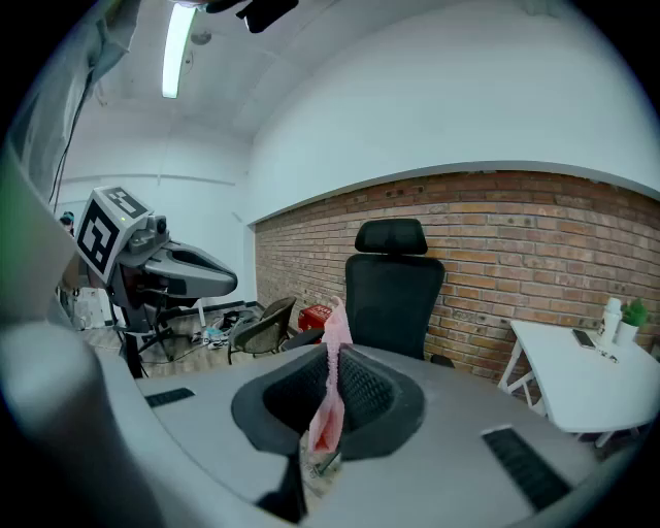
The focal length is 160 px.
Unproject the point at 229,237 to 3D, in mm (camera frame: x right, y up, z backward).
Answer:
(-1722, 452, -2342)

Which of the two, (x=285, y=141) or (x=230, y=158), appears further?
(x=230, y=158)

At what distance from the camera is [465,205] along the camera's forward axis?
620 millimetres

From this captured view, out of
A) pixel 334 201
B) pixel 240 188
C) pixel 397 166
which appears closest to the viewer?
pixel 397 166

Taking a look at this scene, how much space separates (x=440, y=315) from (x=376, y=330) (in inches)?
14.49

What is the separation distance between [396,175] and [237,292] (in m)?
2.86

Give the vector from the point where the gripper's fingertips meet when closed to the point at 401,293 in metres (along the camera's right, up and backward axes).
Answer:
(0.373, -0.099, -0.672)

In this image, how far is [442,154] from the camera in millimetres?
548

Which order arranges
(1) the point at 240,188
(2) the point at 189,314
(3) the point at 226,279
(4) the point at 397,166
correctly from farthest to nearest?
(1) the point at 240,188 → (2) the point at 189,314 → (4) the point at 397,166 → (3) the point at 226,279

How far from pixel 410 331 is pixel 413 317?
7.4 cm

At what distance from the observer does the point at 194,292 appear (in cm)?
13.7

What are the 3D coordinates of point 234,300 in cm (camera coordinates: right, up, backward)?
(-173.3, -64.2, -249.4)

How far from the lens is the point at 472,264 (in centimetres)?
62.1

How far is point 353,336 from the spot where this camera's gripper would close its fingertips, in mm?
853

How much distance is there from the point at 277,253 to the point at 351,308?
4.606 ft

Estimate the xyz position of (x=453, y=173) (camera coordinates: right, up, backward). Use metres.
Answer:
(0.639, 0.480, -0.635)

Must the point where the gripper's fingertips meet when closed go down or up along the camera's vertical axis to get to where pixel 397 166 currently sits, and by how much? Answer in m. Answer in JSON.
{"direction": "up", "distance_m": 0.573}

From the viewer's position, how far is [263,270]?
2.37 m

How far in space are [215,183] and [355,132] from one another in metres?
2.46

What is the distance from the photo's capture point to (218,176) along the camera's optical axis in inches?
82.14

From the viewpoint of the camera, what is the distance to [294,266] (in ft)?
5.62

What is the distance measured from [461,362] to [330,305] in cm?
103.5

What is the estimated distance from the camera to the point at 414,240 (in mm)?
695

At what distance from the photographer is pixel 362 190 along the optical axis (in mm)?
1045

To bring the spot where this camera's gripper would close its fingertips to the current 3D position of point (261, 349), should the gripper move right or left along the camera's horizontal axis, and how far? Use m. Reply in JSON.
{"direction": "left", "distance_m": 0.479}

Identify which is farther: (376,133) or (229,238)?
(229,238)

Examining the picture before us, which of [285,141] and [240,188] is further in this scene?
[240,188]
